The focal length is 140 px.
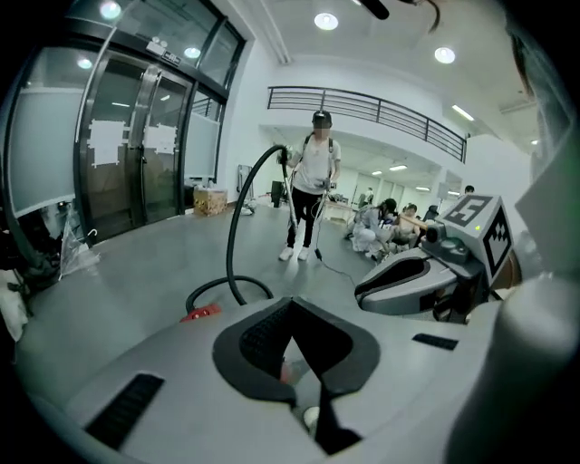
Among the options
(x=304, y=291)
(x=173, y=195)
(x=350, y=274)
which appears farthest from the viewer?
(x=173, y=195)

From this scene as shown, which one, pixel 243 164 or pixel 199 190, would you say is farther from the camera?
pixel 243 164

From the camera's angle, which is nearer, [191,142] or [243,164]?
[191,142]

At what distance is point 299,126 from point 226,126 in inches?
74.47

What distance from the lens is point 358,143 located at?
3.378 metres

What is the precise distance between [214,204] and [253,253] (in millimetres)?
1608

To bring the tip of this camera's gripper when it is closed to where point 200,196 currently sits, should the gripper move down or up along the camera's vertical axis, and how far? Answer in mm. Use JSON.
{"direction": "up", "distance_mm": 718}

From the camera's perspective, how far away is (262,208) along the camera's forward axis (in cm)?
367.5

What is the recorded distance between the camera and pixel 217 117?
7.606ft

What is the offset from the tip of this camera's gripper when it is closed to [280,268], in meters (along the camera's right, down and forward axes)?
(-0.106, 0.334, 1.267)

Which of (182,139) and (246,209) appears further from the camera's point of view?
(246,209)

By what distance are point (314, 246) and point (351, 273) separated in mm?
690

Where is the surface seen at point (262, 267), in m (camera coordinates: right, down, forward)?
(-0.278, 0.369, 1.332)

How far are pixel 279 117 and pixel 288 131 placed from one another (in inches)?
25.51

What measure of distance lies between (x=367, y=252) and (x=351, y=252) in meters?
0.293

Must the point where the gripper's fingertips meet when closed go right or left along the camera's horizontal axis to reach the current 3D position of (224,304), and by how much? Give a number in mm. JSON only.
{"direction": "left", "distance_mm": 465}

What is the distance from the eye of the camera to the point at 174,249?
49.66 inches

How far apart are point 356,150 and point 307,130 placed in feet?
6.245

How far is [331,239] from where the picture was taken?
2.404m

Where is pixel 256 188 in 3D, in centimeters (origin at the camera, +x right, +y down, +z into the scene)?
(-110.0, -140.0, 424.3)

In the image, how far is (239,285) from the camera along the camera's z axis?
1020 millimetres

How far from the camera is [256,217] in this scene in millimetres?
2846

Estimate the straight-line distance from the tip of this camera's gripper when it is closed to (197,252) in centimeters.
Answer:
160.0

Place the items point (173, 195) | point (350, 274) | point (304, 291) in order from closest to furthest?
1. point (304, 291)
2. point (350, 274)
3. point (173, 195)

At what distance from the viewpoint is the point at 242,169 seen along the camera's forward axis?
317.9 centimetres

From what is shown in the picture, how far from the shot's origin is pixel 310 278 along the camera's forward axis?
131.2 cm

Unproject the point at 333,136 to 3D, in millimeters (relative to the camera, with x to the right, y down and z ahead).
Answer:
(1229, -2715, 3354)
